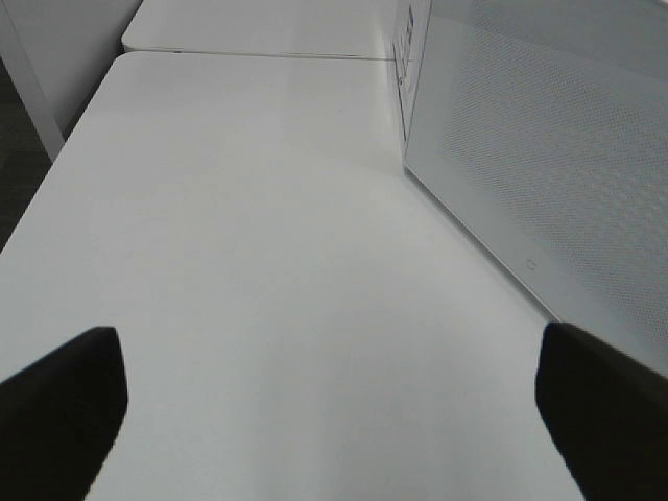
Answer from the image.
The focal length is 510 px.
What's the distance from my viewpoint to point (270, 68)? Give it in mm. 637 millimetres from the camera.
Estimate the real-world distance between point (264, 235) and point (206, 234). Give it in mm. Just about 50 millimetres.
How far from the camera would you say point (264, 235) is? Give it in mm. That's 445 millimetres.
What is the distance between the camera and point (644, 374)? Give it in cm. Close to 9.2 centimetres.
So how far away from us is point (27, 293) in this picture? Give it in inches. It's roughly 15.8 inches from the lens.
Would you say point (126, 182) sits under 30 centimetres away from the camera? no
